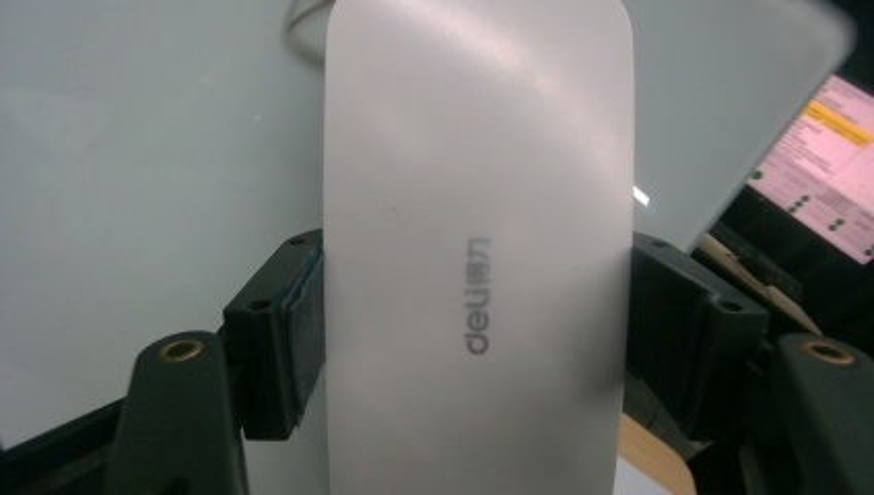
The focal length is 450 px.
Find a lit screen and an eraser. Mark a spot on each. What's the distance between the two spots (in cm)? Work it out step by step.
Lit screen: pixel (823, 163), depth ≈ 122.9 cm
Eraser: pixel (475, 207), depth ≈ 8.8 cm
Offset in the image plane ≈ 108.5 cm
Depth offset = 122.9 - 8.8 = 114.1 cm
Total distance = sqrt(offset in the image plane^2 + depth offset^2) = sqrt(108.5^2 + 114.1^2) = 157.5 cm
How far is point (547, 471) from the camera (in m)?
0.091
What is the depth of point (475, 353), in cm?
9.0
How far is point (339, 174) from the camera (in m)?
0.088
